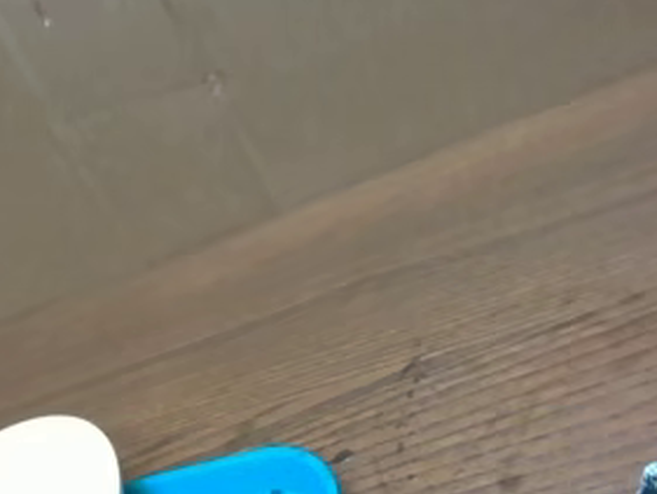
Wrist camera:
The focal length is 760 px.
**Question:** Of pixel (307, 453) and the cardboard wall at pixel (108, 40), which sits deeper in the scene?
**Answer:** The cardboard wall at pixel (108, 40).

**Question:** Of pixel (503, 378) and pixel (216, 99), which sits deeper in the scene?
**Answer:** Pixel (216, 99).

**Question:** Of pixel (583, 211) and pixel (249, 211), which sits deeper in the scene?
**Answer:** Pixel (249, 211).

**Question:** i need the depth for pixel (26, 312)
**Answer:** It's 28.6 inches away.

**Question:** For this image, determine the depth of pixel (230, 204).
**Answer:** Maybe 25.9 inches.

